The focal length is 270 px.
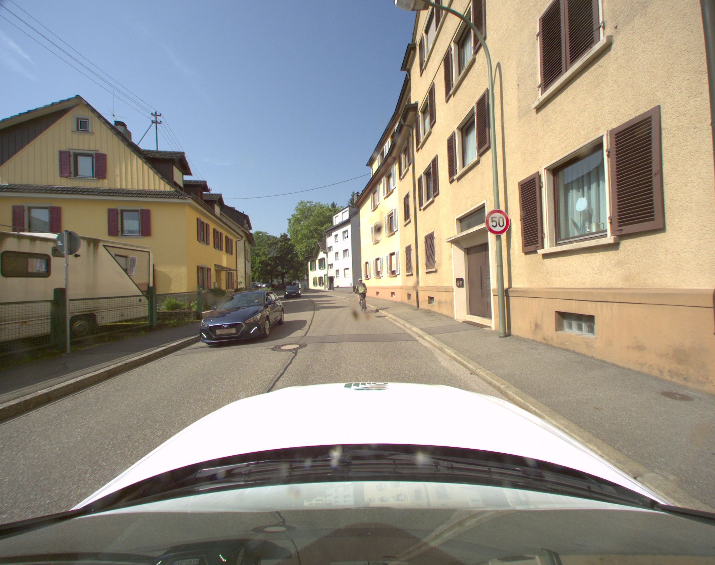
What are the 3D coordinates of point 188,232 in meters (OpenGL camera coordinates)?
(-9.05, 2.50, -13.89)

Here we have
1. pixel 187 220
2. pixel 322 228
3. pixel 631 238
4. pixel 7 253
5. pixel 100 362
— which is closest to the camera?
pixel 631 238

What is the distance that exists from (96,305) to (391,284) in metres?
14.9

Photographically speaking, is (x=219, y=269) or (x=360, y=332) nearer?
(x=360, y=332)

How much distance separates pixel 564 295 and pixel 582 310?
0.41 metres

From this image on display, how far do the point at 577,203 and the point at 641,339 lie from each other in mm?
2462

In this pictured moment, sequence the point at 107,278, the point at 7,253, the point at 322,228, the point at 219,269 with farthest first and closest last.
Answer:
the point at 322,228
the point at 219,269
the point at 107,278
the point at 7,253

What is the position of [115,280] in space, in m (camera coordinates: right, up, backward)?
(-8.56, 0.03, -9.27)

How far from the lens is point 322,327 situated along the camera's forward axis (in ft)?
30.9

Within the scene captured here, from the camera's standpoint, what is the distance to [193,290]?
14.3 meters

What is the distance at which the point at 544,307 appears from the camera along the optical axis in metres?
5.16

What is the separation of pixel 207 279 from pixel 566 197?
17492mm

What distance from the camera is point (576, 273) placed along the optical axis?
4.59m

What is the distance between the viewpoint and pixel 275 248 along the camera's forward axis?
6258cm

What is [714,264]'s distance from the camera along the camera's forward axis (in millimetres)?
2808

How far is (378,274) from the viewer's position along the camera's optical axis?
73.9ft

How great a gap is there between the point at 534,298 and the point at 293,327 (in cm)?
744

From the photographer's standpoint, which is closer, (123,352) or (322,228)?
(123,352)

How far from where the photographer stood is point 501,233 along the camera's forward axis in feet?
21.6

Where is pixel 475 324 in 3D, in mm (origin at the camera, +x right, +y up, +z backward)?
(3299, -1259, -7838)

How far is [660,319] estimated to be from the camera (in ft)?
10.9

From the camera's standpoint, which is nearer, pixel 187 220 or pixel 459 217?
pixel 459 217

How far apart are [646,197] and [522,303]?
283cm
